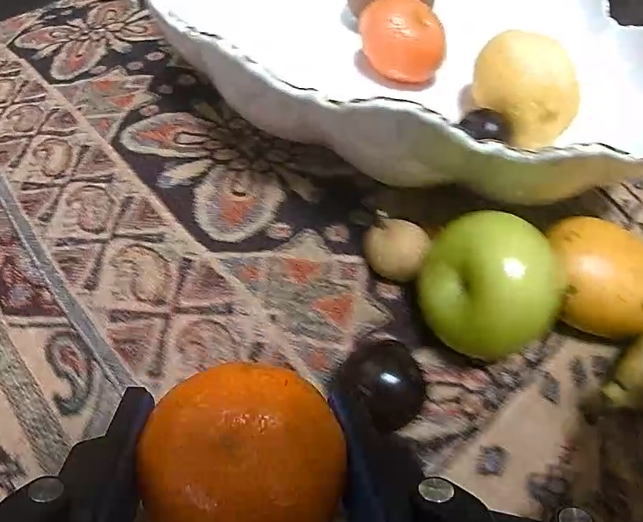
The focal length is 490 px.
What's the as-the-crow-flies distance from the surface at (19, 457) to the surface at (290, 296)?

Approximately 4.1 in

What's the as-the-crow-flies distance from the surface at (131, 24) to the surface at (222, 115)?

Approximately 4.6 in

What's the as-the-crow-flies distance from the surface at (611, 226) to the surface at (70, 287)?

Approximately 8.1 in

